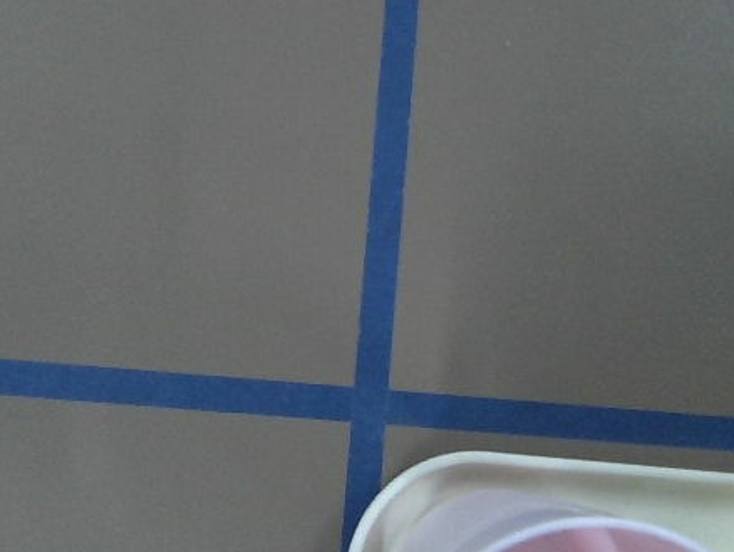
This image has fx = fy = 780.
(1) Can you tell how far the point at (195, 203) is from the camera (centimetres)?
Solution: Around 22 centimetres.
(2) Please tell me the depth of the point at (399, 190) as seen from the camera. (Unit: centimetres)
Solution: Around 23 centimetres.
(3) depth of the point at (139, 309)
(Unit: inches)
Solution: Around 9 inches.
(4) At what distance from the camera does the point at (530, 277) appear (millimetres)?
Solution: Around 230 millimetres.
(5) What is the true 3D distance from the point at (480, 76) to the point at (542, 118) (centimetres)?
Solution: Around 2 centimetres.
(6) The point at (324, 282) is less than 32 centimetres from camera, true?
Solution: Yes.
